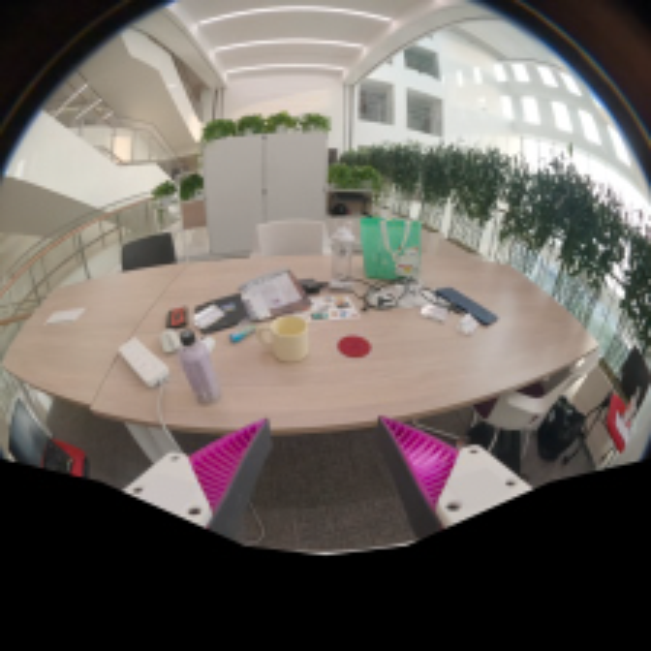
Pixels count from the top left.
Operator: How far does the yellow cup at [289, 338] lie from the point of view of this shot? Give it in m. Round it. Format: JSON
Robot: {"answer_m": 0.60}
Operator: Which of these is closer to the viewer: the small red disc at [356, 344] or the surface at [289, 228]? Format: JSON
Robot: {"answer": "small red disc at [356, 344]"}
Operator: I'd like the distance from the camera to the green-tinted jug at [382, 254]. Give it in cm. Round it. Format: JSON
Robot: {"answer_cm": 104}
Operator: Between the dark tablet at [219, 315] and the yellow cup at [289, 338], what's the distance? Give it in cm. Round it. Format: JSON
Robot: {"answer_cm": 34}
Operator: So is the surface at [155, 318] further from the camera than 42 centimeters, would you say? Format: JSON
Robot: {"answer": true}
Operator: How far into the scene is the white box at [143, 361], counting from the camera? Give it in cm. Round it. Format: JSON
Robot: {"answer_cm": 55}
